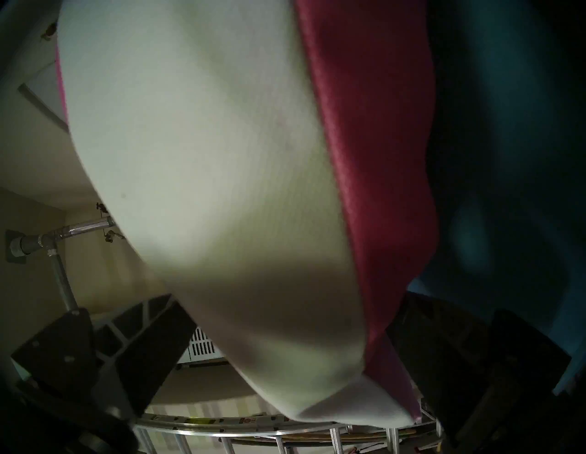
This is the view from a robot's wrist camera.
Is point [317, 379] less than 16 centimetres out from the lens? yes
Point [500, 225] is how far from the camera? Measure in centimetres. 6.8 centimetres from the camera.
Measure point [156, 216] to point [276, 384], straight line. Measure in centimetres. Around 6.6 centimetres.
